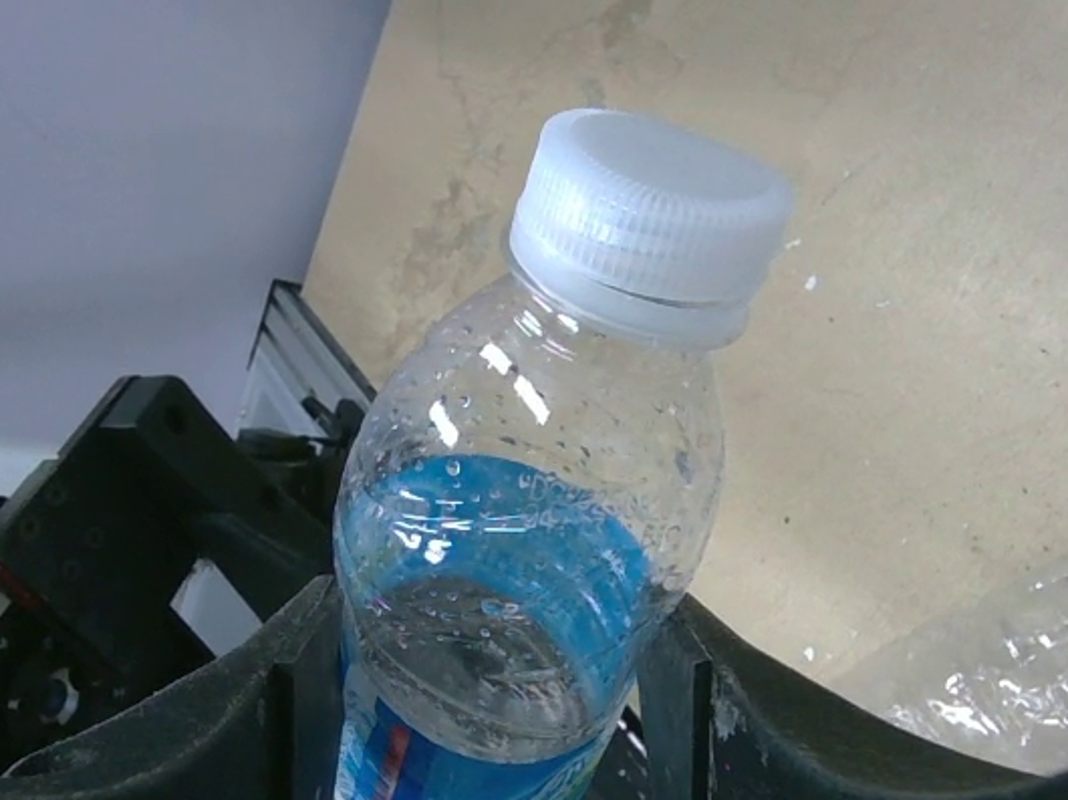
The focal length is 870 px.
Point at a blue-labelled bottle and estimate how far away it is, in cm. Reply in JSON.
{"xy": [539, 454], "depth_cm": 11.3}
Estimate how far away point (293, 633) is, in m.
0.113
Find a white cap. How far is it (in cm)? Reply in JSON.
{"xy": [649, 216], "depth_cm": 8.9}
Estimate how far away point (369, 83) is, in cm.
71.1
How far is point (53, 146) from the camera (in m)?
0.662
